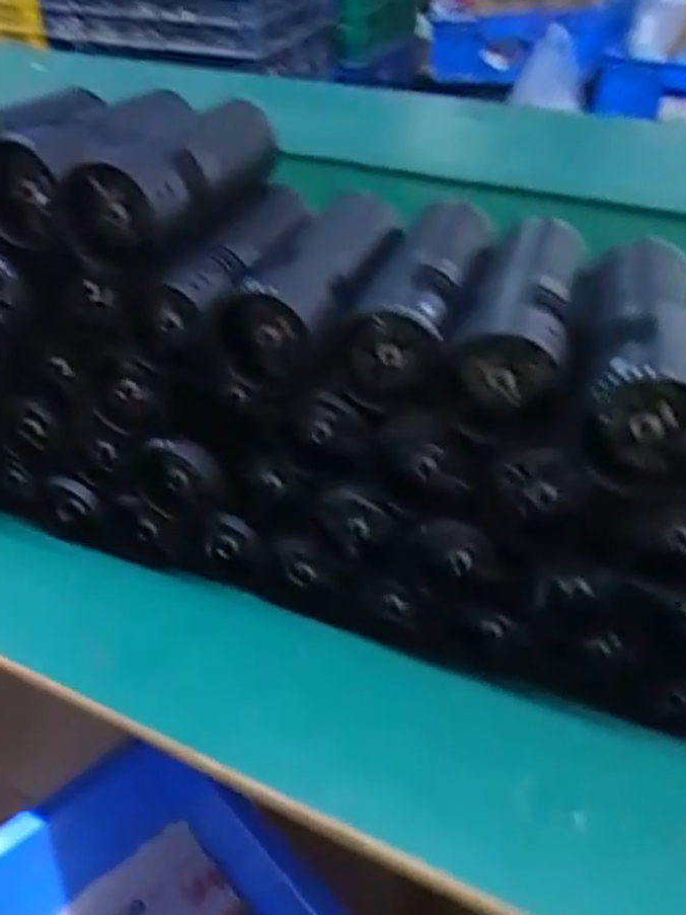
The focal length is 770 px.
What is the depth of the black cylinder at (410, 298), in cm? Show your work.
Edges: (463, 203), (369, 392)
True size ~ 11.6 cm
Size in the image = sqrt((463 - 369)**2 + (392 - 203)**2) = 211 px
Distance from the camera = focal length * true size / size in the image = 770 * 11.6 / 211 = 42.3 cm
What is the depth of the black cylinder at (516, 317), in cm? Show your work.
Edges: (572, 228), (477, 407)
True size ~ 10.4 cm
Size in the image = sqrt((572 - 477)**2 + (407 - 228)**2) = 203 px
Distance from the camera = focal length * true size / size in the image = 770 * 10.4 / 203 = 39.4 cm
